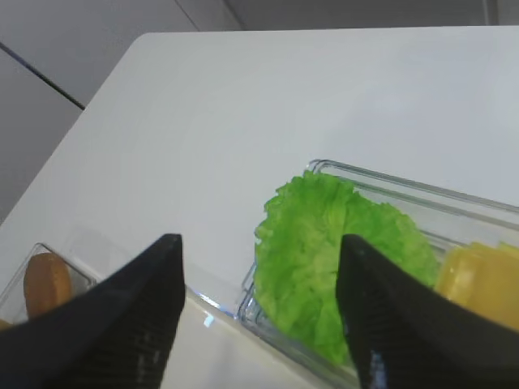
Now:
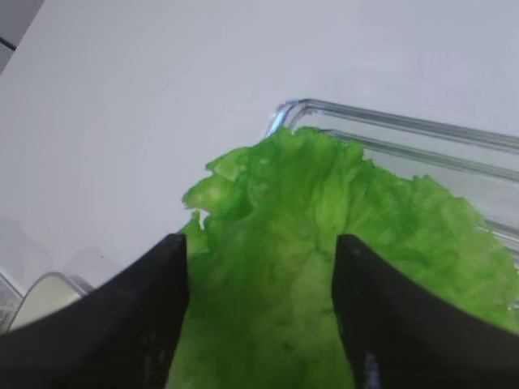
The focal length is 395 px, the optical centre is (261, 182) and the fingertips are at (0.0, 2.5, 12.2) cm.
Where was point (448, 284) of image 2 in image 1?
[398, 257]
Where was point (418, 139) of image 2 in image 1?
[384, 183]
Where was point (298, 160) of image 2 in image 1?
[316, 187]
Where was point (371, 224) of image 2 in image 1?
[358, 226]
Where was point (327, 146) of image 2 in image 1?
[333, 181]
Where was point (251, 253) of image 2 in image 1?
[290, 233]
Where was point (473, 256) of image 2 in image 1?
[411, 244]
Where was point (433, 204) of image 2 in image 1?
[391, 217]
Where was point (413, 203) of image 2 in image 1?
[381, 216]
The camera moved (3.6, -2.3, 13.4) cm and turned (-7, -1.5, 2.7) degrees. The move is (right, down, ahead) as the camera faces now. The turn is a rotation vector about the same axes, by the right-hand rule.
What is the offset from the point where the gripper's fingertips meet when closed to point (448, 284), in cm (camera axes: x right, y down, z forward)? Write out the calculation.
In image 1: (398, 257)
Lens distortion: small
Corrected for the turn = (398, 257) rotated by (7, 1.5, -2.7) degrees = (410, 202)
Shift in y = 202 - 284 = -82 px
Pixels from centre = 202 - 182 = 20 px
Depth = (focal length * move down - pixels from centre * move ahead) / shift = (395 * (-2.3) - 20 * 13.4) / (-82) = (-908.5 - 268) / (-82) = -1176.5 / (-82) = 14.3 cm
Right of the camera = (x - centre x) * depth / focal length = (448 - 261) * 14.3 / 395 = 6.8 cm
Down from the camera = (y - centre y) * depth / focal length = (284 - 182) * 14.3 / 395 = 3.7 cm
From the fingertips = (right, down, depth) - fingertips = (6.8, 3.7, 14.3) - (0.0, 2.5, 12.2) = (6.8, 1.2, 2.1) cm
Would closing now pinch that exact spot? no
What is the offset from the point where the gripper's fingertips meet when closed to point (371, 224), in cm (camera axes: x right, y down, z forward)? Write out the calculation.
In image 1: (358, 226)
Lens distortion: small
Corrected for the turn = (358, 226) rotated by (7, 1.5, -2.7) degrees = (369, 173)
Shift in y = 173 - 224 = -51 px
Pixels from centre = 173 - 182 = -9 px
Depth = (focal length * move down - pixels from centre * move ahead) / shift = (395 * (-2.3) - (-9) * 13.4) / (-51) = (-908.5 - (-120.6)) / (-51) = -787.9 / (-51) = 15.4 cm
Right of the camera = (x - centre x) * depth / focal length = (371 - 261) * 15.4 / 395 = 4.3 cm
Down from the camera = (y - centre y) * depth / focal length = (224 - 182) * 15.4 / 395 = 1.6 cm
From the fingertips = (right, down, depth) - fingertips = (4.3, 1.6, 15.4) - (0.0, 2.5, 12.2) = (4.3, -0.9, 3.2) cm
Would closing now pinch that exact spot? no
